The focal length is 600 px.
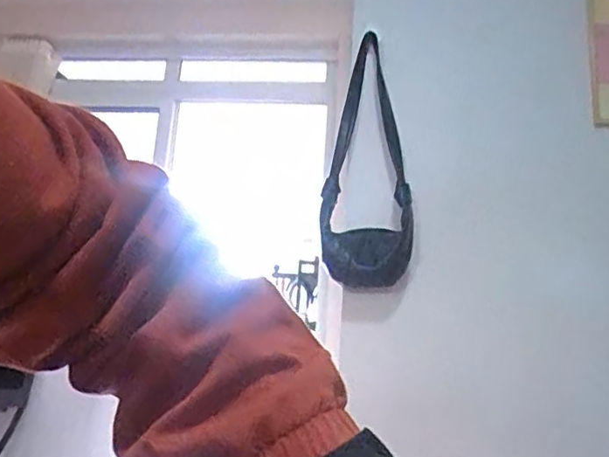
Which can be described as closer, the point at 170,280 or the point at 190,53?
the point at 170,280

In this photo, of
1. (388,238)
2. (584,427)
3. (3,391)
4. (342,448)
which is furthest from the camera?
(3,391)

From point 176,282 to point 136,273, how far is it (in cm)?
1.9

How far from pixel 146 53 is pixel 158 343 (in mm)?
2329

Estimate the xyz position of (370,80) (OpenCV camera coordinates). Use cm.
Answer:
(14.6, -32.8, 134.2)

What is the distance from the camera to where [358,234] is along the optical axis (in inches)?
51.70

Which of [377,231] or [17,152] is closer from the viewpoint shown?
[17,152]

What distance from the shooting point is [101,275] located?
290 mm

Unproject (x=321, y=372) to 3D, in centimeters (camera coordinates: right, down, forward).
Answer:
(0.9, 7.1, 29.9)

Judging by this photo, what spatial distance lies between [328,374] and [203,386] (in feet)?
0.201

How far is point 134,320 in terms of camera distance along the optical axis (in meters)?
0.292

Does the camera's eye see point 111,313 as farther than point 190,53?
No

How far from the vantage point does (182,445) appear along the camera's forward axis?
0.277 metres

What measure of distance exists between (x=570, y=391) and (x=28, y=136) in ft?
5.374

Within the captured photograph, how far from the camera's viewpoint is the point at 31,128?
279 mm

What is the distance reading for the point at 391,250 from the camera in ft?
4.106

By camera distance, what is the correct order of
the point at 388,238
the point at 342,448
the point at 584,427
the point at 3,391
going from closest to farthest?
1. the point at 342,448
2. the point at 388,238
3. the point at 584,427
4. the point at 3,391

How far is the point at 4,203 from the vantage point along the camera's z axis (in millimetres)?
282

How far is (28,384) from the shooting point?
2.395 metres

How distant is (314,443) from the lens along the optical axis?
27.3 cm

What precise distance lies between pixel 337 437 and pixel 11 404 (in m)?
2.464

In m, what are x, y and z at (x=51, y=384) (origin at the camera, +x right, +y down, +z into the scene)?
(-1.010, 0.622, 2.425)

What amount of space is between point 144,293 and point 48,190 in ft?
0.216
